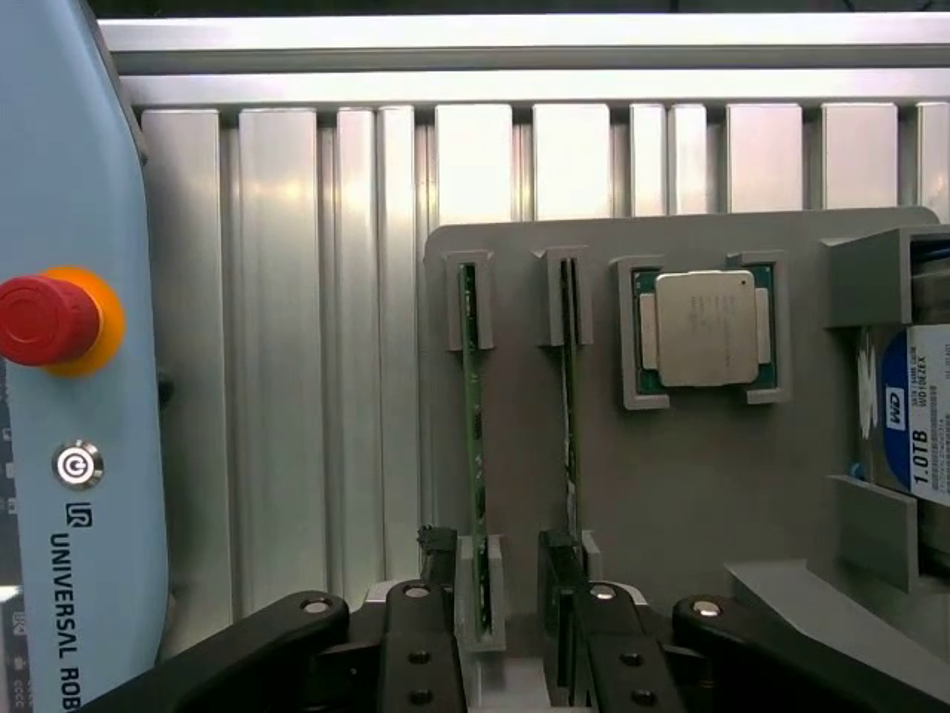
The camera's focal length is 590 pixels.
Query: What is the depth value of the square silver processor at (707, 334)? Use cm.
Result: 21.8 centimetres
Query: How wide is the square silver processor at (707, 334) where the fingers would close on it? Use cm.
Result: 3.8 centimetres
